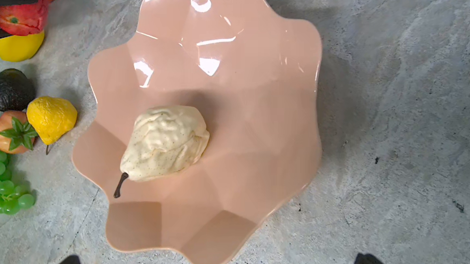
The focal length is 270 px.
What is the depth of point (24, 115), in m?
0.39
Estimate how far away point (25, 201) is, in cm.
37.1
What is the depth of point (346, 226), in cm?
22.8
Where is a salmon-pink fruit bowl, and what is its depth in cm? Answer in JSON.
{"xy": [212, 54], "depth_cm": 30.1}
